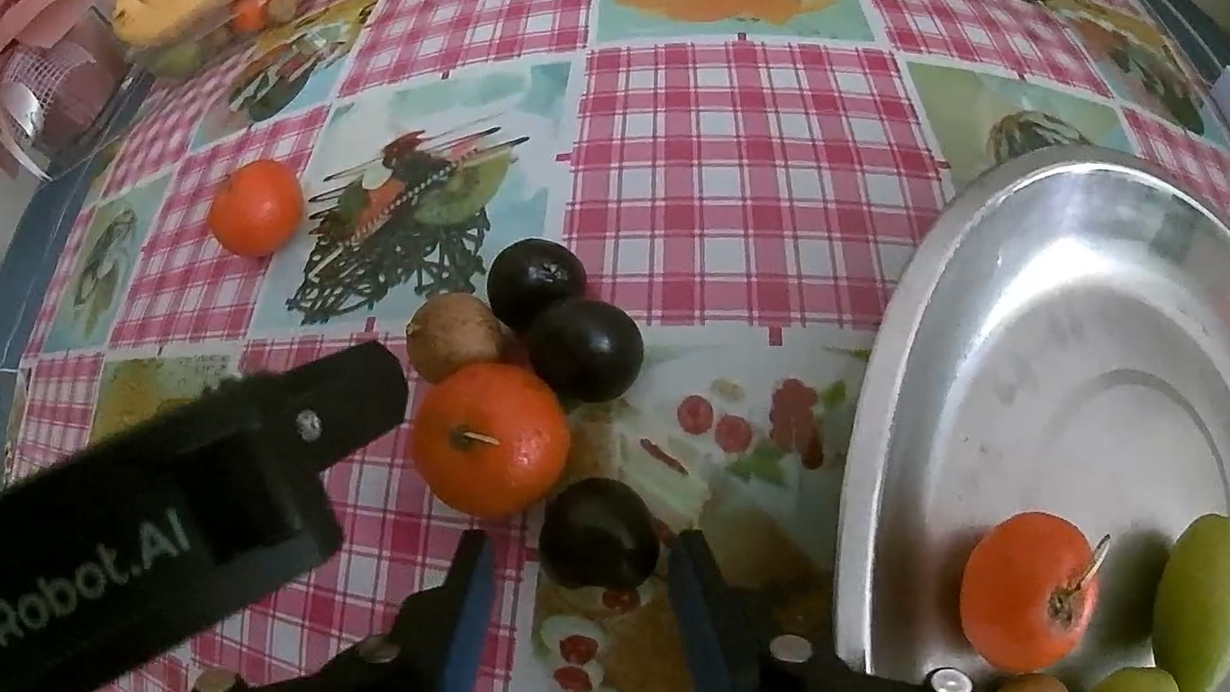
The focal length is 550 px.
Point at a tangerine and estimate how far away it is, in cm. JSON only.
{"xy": [1027, 587], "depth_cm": 8.0}
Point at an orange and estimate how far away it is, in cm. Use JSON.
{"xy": [492, 432], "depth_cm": 11.6}
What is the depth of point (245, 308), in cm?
18.6
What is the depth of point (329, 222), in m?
0.19
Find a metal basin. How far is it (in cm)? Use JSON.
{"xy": [1042, 400], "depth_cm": 11.2}
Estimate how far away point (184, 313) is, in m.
0.20
